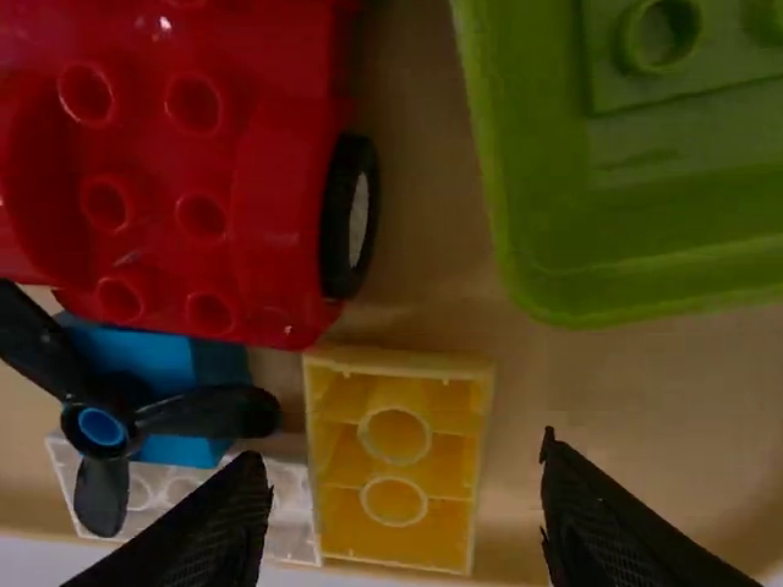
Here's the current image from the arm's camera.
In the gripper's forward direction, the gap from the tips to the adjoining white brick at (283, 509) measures 0.9 centimeters.
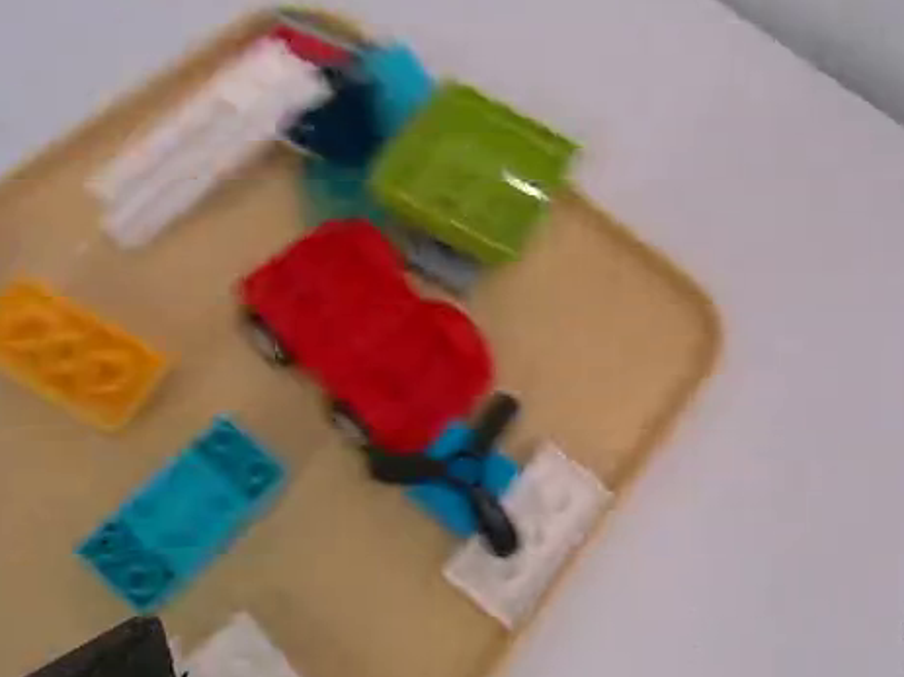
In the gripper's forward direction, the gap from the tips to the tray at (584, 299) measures 24.8 centimeters.
